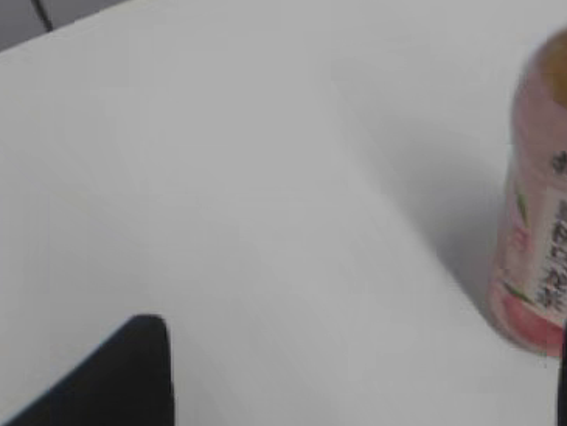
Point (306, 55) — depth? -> In camera coordinates, point (306, 55) has a depth of 19.9 in.
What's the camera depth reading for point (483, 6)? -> Point (483, 6) appears at a camera distance of 19.9 in.
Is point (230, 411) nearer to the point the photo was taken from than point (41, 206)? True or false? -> true
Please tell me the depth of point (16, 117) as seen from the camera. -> Along the camera's viewing axis, point (16, 117) is 20.1 in out.
